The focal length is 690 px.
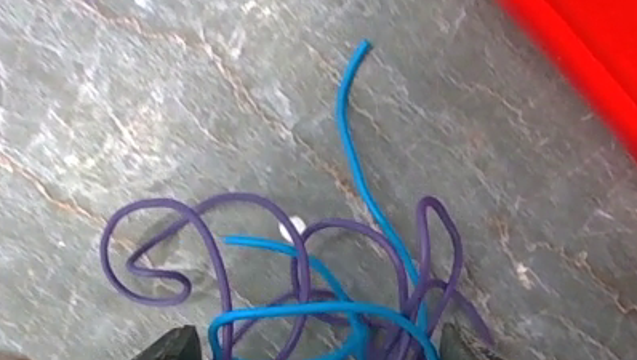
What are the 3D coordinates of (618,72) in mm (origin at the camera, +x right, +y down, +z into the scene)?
(53, -18, 123)

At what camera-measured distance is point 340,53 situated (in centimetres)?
16.6

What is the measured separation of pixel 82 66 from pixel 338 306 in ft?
0.28

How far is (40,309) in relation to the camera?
7.00 inches

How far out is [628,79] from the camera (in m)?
0.12

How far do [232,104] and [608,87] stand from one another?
0.09 m

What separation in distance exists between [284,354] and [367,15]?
83 millimetres

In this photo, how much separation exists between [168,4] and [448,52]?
0.222 feet

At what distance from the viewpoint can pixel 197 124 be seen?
17.1cm

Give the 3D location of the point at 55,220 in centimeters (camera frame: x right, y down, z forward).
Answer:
(-6.7, 1.0, 17.7)

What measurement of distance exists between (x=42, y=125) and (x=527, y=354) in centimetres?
13.2

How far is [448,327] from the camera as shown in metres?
0.14

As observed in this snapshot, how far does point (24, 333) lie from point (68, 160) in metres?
0.05

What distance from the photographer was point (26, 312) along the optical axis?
17.8cm

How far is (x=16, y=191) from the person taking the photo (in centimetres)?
17.8

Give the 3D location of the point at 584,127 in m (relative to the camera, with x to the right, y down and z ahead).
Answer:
(0.060, -0.012, 0.158)

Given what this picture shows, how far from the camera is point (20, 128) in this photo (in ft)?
0.58

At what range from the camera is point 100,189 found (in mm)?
175
